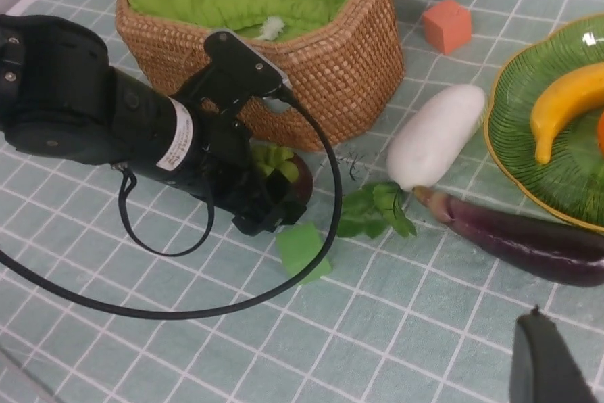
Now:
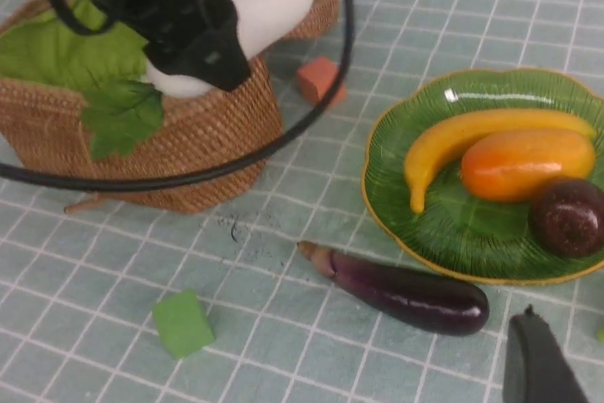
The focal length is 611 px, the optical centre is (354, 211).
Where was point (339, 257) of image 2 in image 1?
[456, 203]
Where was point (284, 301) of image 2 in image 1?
[400, 240]
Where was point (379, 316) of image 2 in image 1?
[496, 261]
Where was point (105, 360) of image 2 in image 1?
[231, 280]
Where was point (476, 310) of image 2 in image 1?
out of view
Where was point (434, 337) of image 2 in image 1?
[555, 286]
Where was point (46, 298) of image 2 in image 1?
[178, 221]
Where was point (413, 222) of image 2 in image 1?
[537, 169]
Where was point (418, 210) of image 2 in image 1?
[544, 160]
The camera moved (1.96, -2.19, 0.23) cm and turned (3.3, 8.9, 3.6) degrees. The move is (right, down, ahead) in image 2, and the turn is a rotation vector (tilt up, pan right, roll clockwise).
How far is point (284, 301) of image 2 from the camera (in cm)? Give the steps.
In image 1: (400, 240)
Lens distortion: small
Without the rotation = (400, 240) rotated by (-3.3, -8.9, -3.6) degrees = (308, 275)
Disparity in y = 275 - 301 = -26 px
Pixels from centre = 275 - 211 = 64 px
Depth = (focal length * move down - pixels from centre * move ahead) / disparity = (611 * (-2.19) - 64 * 0.23) / (-26) = (-1338.09 - 14.72) / (-26) = -1352.81 / (-26) = 52.0 cm
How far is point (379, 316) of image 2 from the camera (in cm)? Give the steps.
In image 1: (496, 261)
Lens distortion: small
Without the rotation = (496, 261) rotated by (-3.3, -8.9, -3.6) degrees = (403, 289)
Disparity in y = 289 - 316 = -27 px
Pixels from centre = 289 - 211 = 78 px
Depth = (focal length * move down - pixels from centre * move ahead) / disparity = (611 * (-2.19) - 78 * 0.23) / (-27) = (-1338.09 - 17.94) / (-27) = -1356.03 / (-27) = 50.2 cm
